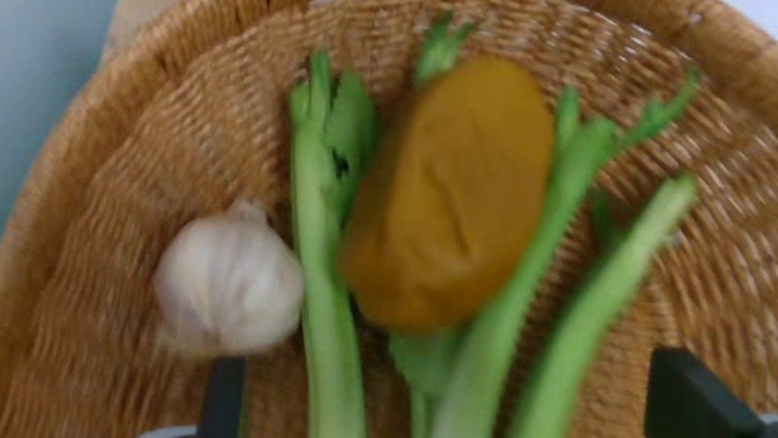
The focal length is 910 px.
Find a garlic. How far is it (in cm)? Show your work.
Position in the image: (227, 282)
Edge pixels: (155, 292), (300, 267)
Apparent size = √((300 - 155)² + (292 - 267)²) = 147 px
Actual size ≈ 5.0 cm
Distance = focal length × actual size / apparent size = 910 × 5.0 / 147 = 31.0 cm
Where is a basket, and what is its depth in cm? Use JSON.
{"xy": [178, 131], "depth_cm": 31.6}
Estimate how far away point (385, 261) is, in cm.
27.5
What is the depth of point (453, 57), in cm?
32.5
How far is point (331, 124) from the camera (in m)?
0.322
